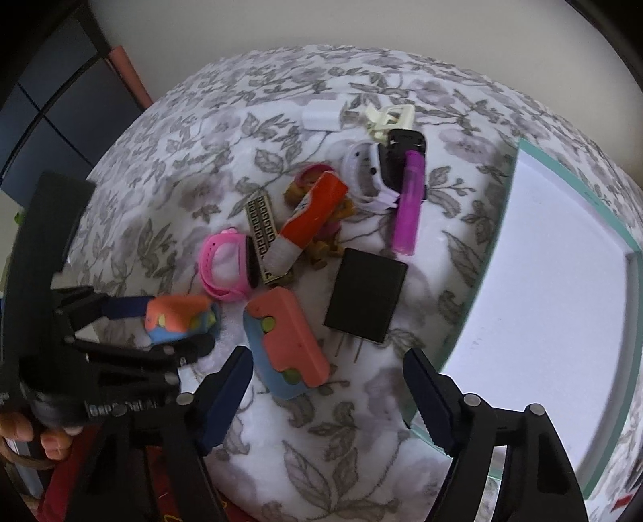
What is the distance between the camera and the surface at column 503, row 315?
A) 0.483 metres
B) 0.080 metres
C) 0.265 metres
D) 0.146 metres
D
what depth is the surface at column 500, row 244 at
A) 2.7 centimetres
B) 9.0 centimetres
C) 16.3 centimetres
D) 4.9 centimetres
C
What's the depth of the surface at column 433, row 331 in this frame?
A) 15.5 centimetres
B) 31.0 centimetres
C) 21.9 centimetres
A
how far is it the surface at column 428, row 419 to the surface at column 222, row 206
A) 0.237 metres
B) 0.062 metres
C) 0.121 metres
A
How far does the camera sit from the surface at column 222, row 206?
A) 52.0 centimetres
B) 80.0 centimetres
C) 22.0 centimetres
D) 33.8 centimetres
C
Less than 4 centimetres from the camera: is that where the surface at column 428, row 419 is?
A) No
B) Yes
A
